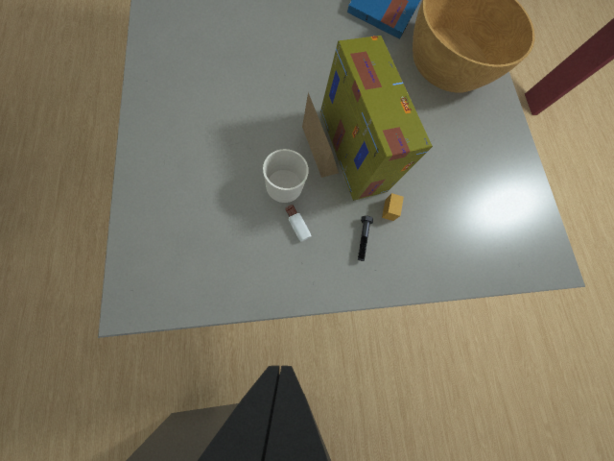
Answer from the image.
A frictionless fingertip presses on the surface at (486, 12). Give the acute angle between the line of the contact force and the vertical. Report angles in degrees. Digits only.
75
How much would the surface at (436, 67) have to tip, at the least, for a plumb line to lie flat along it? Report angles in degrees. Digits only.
16
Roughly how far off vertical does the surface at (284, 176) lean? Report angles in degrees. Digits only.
90
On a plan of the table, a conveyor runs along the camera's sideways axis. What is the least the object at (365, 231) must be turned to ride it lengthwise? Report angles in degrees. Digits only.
78
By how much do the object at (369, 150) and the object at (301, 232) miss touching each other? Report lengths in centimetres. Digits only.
8.3
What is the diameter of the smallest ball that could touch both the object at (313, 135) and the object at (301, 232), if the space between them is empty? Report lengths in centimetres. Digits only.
6.5
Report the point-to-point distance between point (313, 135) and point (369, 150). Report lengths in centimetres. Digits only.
10.6
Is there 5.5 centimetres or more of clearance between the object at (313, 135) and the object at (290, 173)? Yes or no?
no
